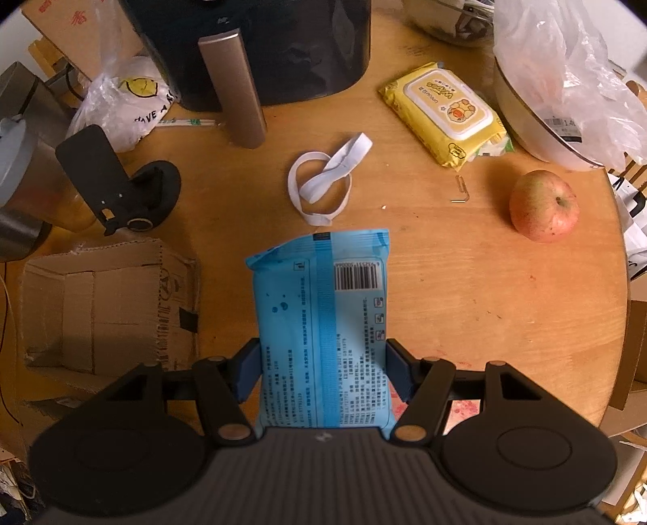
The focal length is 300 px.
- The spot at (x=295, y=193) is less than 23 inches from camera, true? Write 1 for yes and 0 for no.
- 1
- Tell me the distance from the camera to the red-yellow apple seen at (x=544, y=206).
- 8.6 inches or so.
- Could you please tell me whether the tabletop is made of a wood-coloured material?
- Yes, the tabletop has a light brown wooden look.
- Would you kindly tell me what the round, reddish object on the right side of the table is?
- It is an apple.
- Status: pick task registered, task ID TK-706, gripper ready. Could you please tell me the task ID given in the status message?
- TK-706
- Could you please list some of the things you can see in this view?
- A blue packet, a yellow packet, an apple, a white strap, cardboard boxes, plastic bags and a black gripper.
